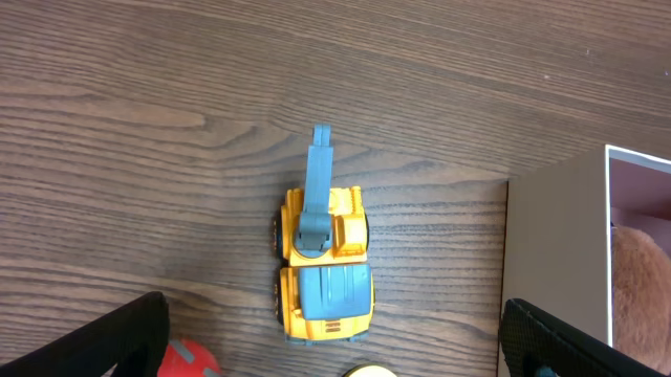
<question>Relative to where the hand is now, is the brown plush left or right?</question>
<answer>Easy: right.</answer>
<question>Tell me how much farther the gripper must advance to line up with the brown plush. (Unit: cm)</question>
<answer>The brown plush is 9.7 centimetres ahead.</answer>
<question>How far from the tips of my gripper is the yellow toy vehicle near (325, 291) in cm?</question>
<answer>roughly 9.1 centimetres</answer>
